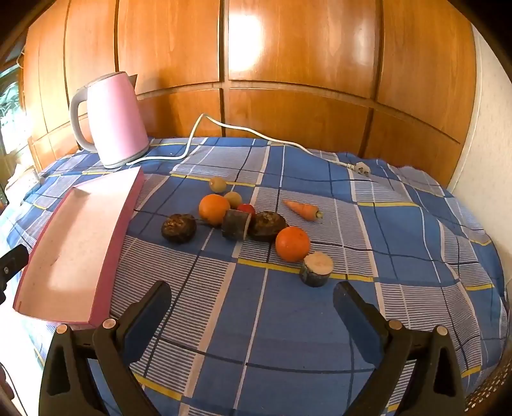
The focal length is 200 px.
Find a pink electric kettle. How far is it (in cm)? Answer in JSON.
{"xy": [115, 122], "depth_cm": 32.8}
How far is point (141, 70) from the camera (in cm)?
38.3
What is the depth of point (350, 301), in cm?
8.1
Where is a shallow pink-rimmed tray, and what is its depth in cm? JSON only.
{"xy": [125, 218], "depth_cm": 23.1}
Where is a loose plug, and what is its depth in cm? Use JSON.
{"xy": [362, 167], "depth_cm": 35.5}
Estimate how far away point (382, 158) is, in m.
0.441
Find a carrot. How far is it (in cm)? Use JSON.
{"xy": [302, 210], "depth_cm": 26.4}
